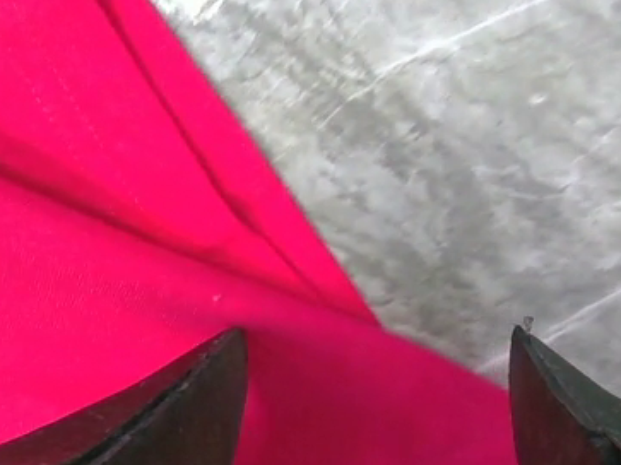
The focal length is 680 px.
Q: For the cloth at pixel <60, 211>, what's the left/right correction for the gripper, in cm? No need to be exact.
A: left by 7 cm
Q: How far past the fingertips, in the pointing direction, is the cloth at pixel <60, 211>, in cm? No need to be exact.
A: 2 cm
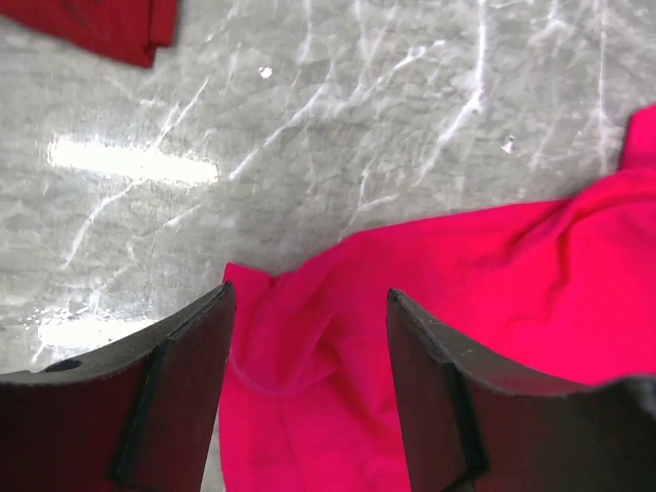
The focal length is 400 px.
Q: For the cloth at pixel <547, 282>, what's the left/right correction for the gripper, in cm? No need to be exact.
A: right by 17 cm
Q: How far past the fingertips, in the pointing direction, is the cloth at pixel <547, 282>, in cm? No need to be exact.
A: 9 cm
